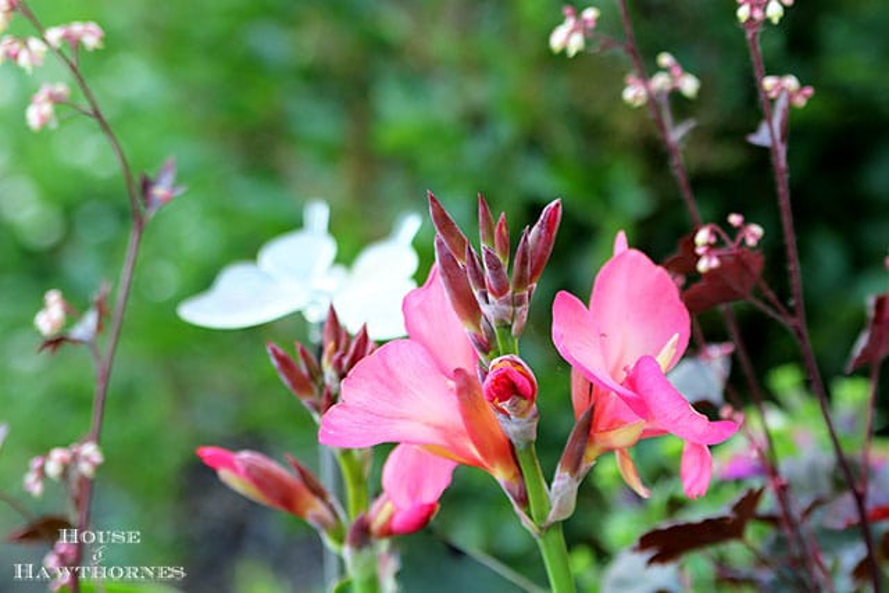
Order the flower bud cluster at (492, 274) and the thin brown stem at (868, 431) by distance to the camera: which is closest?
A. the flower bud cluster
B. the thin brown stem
A
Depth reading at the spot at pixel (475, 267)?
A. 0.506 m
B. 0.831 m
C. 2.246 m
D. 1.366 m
A
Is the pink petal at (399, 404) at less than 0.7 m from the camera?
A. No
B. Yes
B
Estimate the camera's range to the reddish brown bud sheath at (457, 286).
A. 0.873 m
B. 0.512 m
B
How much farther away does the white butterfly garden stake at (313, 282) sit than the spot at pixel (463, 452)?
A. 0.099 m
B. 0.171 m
B
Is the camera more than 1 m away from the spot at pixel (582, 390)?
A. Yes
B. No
B
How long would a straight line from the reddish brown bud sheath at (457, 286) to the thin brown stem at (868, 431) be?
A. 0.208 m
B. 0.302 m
A
